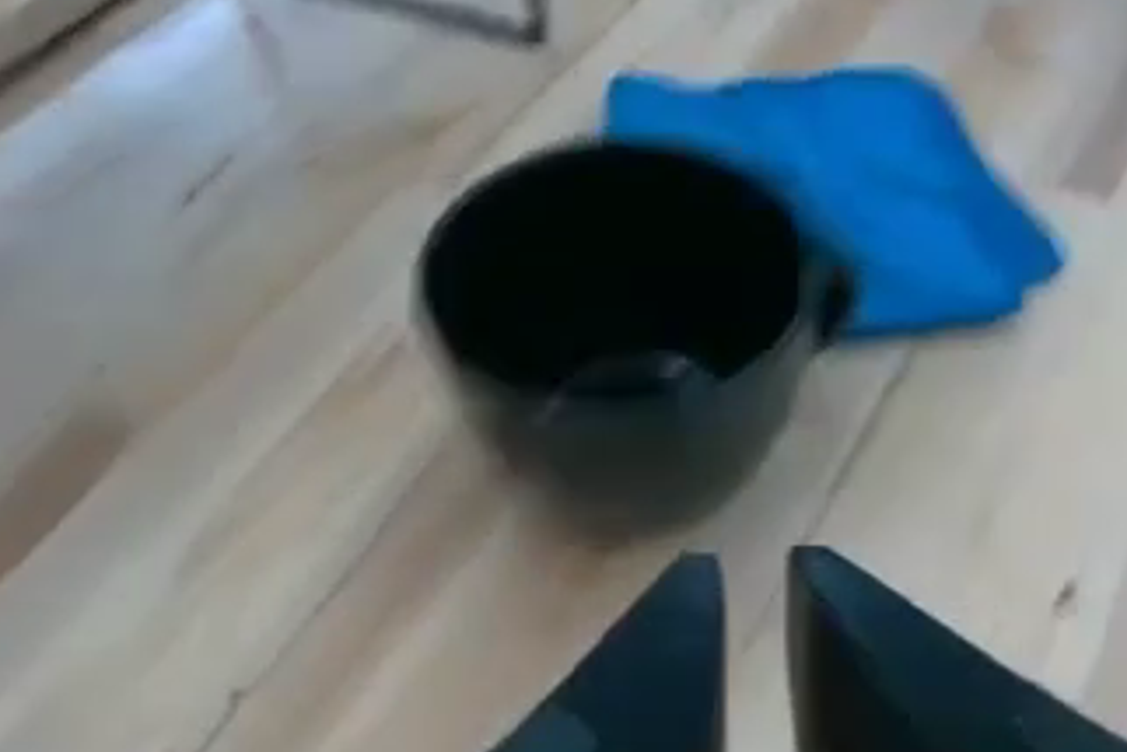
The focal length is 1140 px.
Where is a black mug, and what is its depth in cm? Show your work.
Pixel: (635, 299)
Opposite edges: (491, 179), (761, 449)
Size in the image = √((761 - 491)² + (449 - 179)²) = 382 px
Real size ≈ 11.1 cm
Distance = focal length × real size / size in the image = 1140 × 11.1 / 382 = 33.1 cm
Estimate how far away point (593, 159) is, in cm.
33.9
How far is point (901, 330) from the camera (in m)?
0.41
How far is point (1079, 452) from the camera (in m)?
0.37
